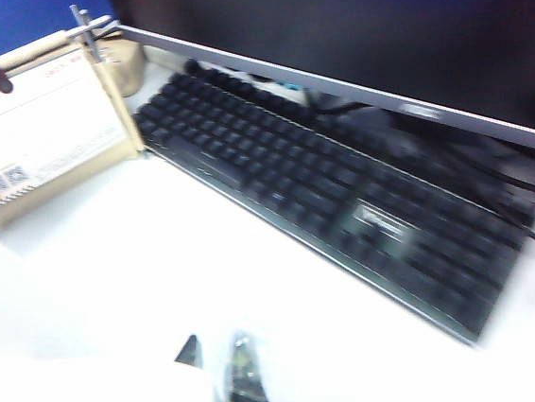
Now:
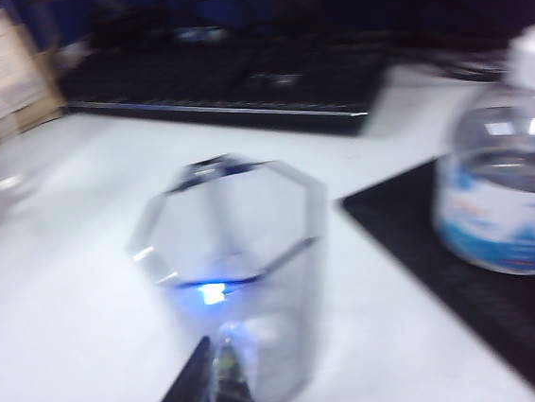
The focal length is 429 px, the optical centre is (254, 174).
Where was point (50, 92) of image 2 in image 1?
[129, 135]
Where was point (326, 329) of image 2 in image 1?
out of view
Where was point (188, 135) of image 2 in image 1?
[268, 254]
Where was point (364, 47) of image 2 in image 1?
[501, 223]
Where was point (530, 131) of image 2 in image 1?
out of view
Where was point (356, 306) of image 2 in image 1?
out of view
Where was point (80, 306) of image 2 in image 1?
out of view
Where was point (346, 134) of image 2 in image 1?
[446, 331]
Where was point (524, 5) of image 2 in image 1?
out of view
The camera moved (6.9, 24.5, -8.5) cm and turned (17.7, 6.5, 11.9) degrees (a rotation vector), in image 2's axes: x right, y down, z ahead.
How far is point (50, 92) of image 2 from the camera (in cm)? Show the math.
In image 1: (129, 135)
Lens distortion: small
Corrected for the turn = (129, 135) rotated by (-17.7, -6.5, -11.9) degrees = (78, 304)
Shift in y = 304 - 92 = 212 px
Pixels from centre = 304 - 174 = 130 px
Depth = (focal length × move down - pixels from centre × move ahead) / shift = (429 × 24.5 - 130 × (-8.5)) / 212 = (10510.5 - (-1105)) / 212 = 11615.5 / 212 = 54.8 cm
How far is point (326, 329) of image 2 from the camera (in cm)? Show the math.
In image 1: out of view, so can't triangulate
Depth by eye ≈ 24.5 cm
